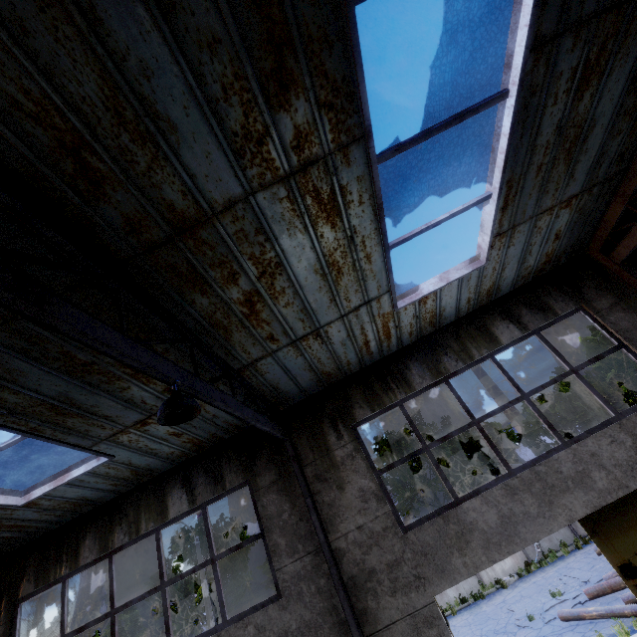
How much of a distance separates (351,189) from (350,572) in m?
6.25

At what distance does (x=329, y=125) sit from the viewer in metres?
3.29

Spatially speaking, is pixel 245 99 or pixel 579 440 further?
pixel 579 440

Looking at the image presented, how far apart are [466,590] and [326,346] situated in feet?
65.5

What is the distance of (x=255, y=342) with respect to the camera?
5.27 m

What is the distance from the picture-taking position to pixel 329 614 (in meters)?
5.36

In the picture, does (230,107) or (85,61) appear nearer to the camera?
(85,61)

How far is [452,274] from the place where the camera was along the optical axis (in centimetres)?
613

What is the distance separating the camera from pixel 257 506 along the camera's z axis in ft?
21.1

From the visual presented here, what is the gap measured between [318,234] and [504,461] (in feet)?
17.5

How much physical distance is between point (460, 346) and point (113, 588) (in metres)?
8.71

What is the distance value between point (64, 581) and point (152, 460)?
3.14 meters

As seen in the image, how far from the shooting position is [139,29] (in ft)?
7.61

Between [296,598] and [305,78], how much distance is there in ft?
24.9

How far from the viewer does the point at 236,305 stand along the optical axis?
179 inches

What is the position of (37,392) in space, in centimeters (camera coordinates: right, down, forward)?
(-381, 100, 432)

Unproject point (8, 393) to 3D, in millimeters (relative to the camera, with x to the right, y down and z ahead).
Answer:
(-4042, 980, 4152)

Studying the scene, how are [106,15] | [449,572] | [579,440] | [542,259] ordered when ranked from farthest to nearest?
[542,259] > [579,440] > [449,572] > [106,15]

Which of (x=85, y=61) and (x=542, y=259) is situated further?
(x=542, y=259)

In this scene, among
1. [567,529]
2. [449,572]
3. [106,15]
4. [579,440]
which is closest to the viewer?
[106,15]

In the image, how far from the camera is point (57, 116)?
8.14 ft

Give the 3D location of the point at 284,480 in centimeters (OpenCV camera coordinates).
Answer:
(-71, 333, 655)

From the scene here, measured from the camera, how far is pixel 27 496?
6.04 m
